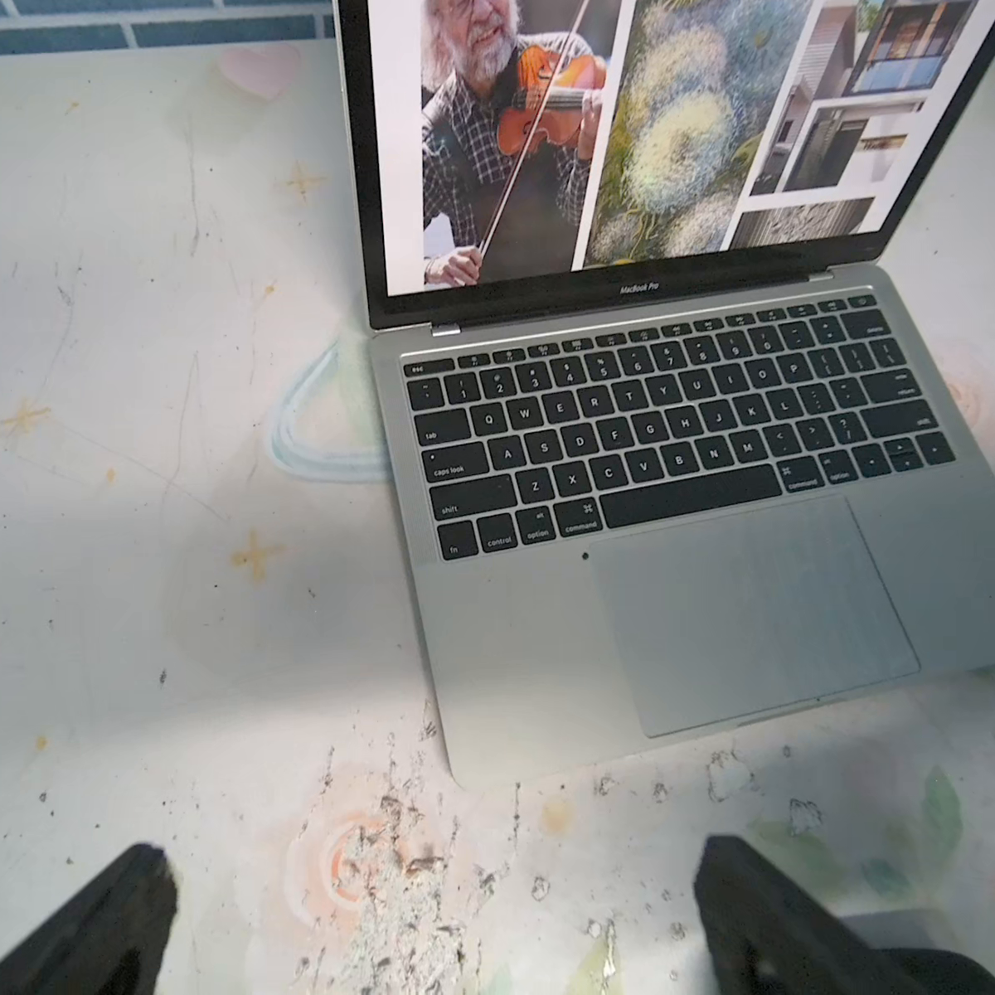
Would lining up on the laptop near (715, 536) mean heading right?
Yes.
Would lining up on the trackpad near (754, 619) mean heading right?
Yes.
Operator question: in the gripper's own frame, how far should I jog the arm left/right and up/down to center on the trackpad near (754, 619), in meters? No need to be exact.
Move the gripper 0.15 m to the right and 0.07 m down.
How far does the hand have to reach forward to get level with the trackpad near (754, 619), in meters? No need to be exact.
Around 0.15 m to go.
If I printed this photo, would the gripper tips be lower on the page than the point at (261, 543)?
Yes.
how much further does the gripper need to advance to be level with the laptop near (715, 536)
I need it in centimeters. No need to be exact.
Something like 18 cm.
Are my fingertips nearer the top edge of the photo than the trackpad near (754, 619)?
No.
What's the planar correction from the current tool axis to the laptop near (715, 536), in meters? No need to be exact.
To line the gripper up with the laptop near (715, 536) in its own frame, it should move 0.14 m to the right and 0.04 m down.
